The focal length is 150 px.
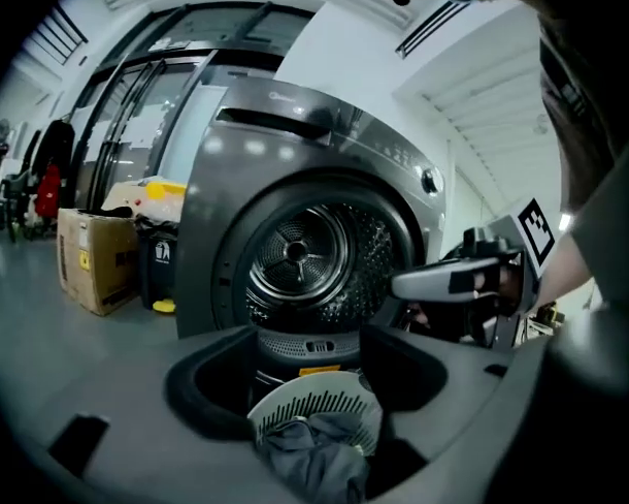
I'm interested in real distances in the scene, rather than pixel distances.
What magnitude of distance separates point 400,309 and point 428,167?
37.3 cm

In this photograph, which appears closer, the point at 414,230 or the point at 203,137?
the point at 203,137

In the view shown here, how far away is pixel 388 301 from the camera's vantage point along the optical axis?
42.3 cm

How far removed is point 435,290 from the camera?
11.7cm

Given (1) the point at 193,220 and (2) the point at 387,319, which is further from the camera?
(2) the point at 387,319

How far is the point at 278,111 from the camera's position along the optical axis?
202 millimetres

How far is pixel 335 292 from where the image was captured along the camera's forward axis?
0.786 m

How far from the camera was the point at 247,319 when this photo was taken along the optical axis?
0.251m

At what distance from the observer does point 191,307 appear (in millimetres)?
207

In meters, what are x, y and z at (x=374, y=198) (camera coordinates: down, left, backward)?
(-0.106, -0.120, -0.291)

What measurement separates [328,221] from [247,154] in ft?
1.942

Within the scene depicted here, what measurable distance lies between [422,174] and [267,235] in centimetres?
37.5

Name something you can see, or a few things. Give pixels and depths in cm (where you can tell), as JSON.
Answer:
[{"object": "white slotted round plastic basket", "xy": [324, 403]}, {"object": "crumpled grey cloth garment", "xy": [311, 462]}, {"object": "dark grey front-loading machine", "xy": [290, 144], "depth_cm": 21.2}, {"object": "perforated steel drum", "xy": [300, 252], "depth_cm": 74.8}]

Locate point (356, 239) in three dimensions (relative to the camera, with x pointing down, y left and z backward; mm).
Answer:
(-63, -206, -751)

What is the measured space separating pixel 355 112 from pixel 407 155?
14.8cm

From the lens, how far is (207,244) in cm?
20.4

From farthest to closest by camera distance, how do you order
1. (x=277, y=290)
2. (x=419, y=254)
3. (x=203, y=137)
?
(x=277, y=290), (x=419, y=254), (x=203, y=137)

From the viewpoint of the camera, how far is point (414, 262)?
0.350 m
